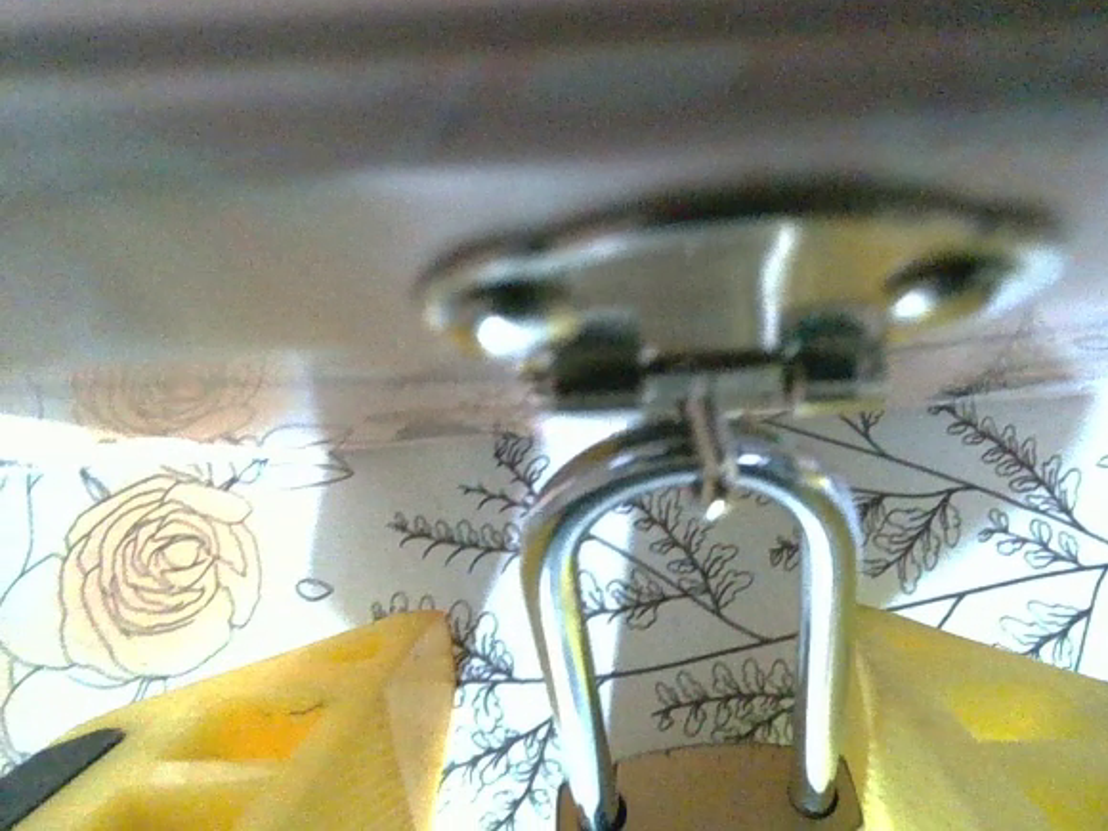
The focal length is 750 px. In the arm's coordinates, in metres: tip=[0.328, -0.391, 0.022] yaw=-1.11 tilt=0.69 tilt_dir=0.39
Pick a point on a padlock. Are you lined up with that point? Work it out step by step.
Padlock: pixel (698, 799)
Going straight down, the gripper lands at: (630, 642)
Offset right in the image: about 0.007 m
Offset up in the image: about -0.017 m
Image right, in the arm's axes = (cos(yaw), sin(yaw)) = (cos(-1.11), sin(-1.11)) = (0.445, -0.896)
Image up, in the arm's axes = (-sin(yaw), cos(yaw)) = (0.896, 0.445)
Move = offset right * image right + offset up * image up = 0.007 * (0.445, -0.896) + (-0.017) * (0.896, 0.445) = (-0.012, -0.014) m
New position = tip + move = (0.328, -0.391) + (-0.012, -0.014) = (0.316, -0.405) m
Distance to move = sqrt((-0.012)^2 + (-0.014)^2) = 0.018 m
Lined up (within 0.02 m)? 0.018 < 0.02, so yes
